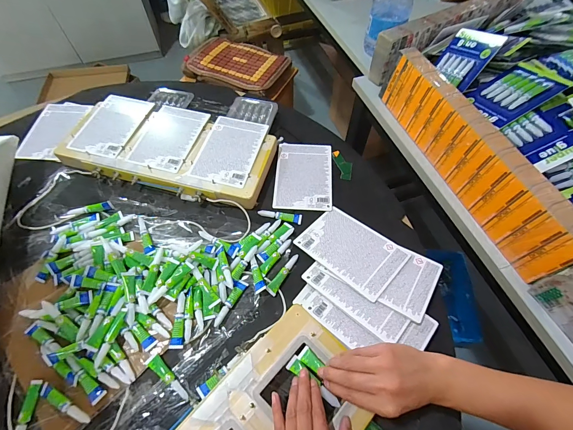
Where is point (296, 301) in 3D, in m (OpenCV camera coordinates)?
(0.017, 0.140, 0.479)

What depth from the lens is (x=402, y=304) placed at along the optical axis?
0.444 meters

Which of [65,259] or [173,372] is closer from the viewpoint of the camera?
[173,372]

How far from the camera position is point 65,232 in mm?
526

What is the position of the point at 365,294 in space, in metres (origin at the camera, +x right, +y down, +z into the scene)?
(0.122, 0.122, 0.456)

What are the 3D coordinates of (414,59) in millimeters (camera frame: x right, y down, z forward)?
(278, -338, 640)

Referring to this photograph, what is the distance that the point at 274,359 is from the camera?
40.5 centimetres

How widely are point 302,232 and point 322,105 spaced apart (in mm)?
1487

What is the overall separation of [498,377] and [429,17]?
80.1 centimetres

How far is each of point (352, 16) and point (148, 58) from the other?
70.45 inches

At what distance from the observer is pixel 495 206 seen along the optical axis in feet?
1.701

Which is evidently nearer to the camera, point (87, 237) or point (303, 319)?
point (303, 319)

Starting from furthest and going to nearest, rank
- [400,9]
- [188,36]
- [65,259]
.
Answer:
1. [188,36]
2. [400,9]
3. [65,259]

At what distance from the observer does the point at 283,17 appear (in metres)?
2.056

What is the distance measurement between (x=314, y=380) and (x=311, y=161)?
40.9cm

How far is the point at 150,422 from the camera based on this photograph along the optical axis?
15.72 inches

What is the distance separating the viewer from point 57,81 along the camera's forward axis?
182.9 centimetres

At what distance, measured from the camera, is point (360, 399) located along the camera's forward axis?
0.322m

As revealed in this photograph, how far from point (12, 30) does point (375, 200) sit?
7.923ft

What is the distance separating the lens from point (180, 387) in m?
0.418

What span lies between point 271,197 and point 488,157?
0.392 metres

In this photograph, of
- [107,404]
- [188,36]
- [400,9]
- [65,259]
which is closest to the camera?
[107,404]

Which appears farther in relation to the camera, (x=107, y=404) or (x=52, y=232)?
(x=52, y=232)
